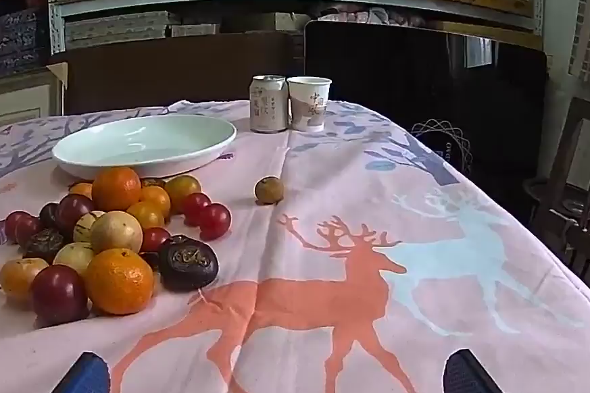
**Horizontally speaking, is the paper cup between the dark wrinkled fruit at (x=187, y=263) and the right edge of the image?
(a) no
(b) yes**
b

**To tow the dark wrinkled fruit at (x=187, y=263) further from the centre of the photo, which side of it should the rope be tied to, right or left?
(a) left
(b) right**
a

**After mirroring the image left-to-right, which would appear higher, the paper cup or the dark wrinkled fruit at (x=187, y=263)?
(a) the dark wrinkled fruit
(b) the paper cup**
b

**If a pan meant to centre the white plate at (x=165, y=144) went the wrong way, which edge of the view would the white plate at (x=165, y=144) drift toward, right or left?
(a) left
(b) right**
a

